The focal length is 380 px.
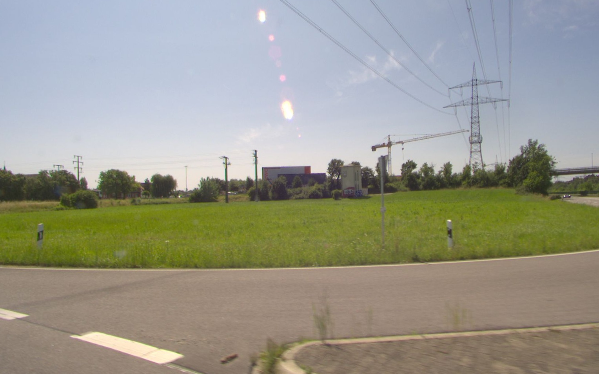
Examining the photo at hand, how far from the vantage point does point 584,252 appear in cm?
1078

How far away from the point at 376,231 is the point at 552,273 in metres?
11.8

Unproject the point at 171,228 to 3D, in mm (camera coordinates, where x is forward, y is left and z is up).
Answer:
(24386, 7961, -2480)

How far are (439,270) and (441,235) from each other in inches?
406

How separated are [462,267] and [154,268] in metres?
7.21

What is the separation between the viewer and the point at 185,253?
1140cm

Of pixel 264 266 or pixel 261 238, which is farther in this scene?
pixel 261 238

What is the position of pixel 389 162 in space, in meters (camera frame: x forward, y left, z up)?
(10.63, -2.49, 0.66)

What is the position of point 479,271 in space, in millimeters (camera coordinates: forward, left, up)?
(8154, -3904, -1756)

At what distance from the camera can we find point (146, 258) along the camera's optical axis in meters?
9.81

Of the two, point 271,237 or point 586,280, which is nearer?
point 586,280

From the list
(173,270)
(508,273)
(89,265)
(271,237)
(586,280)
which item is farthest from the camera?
(271,237)

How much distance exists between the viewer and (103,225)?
27.7 m

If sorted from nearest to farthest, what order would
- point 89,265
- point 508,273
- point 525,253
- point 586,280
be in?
point 586,280 → point 508,273 → point 89,265 → point 525,253

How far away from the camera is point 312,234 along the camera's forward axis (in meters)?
18.6

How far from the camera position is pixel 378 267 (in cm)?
905

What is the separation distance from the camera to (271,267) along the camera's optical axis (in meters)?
9.41

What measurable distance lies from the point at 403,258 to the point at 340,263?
5.90ft

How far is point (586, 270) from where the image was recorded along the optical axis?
316 inches

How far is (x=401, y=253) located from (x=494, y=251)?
8.48 ft

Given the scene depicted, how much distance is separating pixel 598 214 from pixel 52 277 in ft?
111

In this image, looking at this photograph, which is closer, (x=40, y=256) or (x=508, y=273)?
(x=508, y=273)

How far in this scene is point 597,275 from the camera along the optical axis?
7435mm
